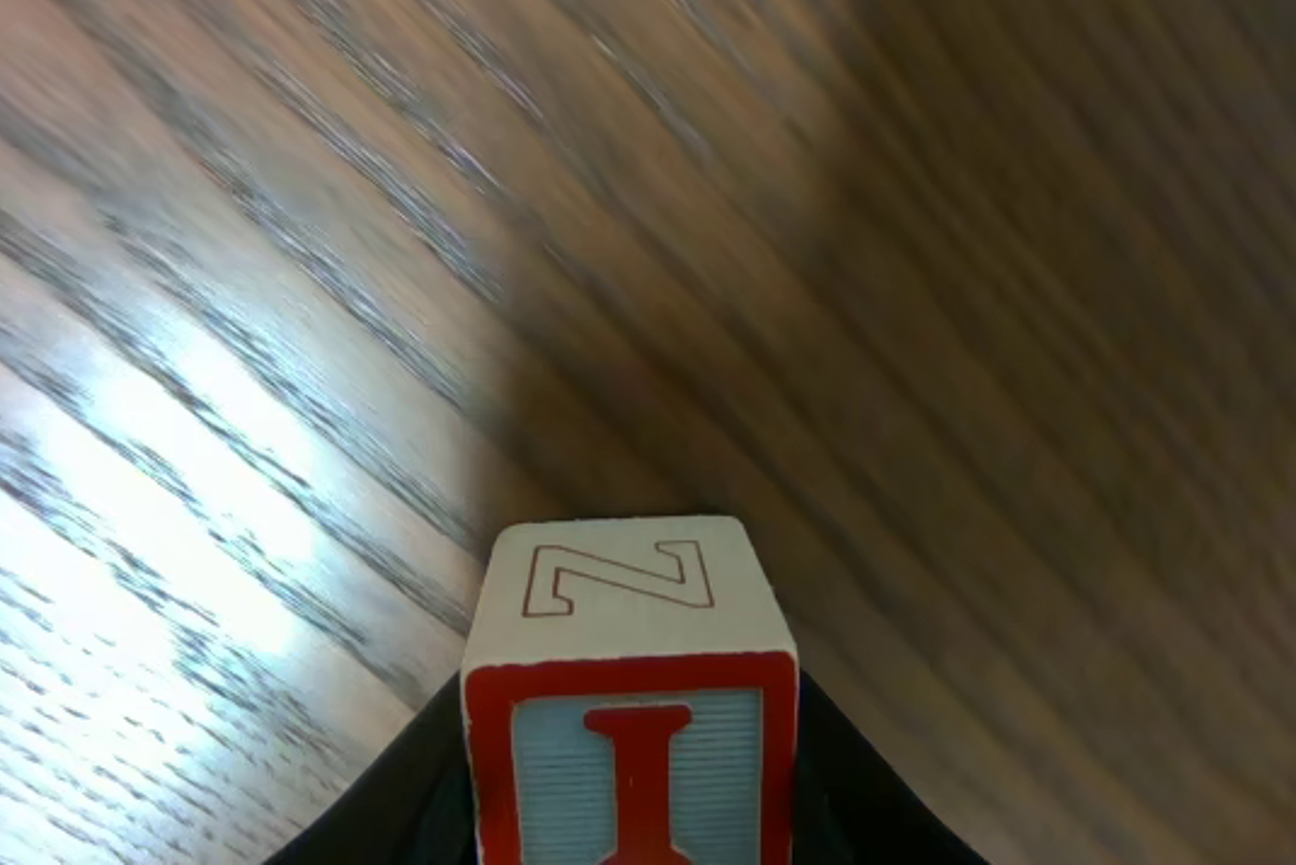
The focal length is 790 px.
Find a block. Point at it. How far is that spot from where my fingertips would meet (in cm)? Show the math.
Where the fingertips would meet: pixel (618, 708), depth ≈ 9.5 cm
Block: pixel (628, 682), depth ≈ 6.9 cm
Ahead = object depth − fingertip depth = 6.9 − 9.5 = -2.6 cm
Right of the fingertips ≈ 0.1 cm
Down from the fingertips ≈ -1.2 cm
Straight-line distance = √(ahead² + right² + down²) = √((-2.6)² + 0.1² + (-1.2)²) = 2.9 cm
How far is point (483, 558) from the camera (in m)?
0.099
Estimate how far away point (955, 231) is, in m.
0.094
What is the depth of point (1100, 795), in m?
0.122
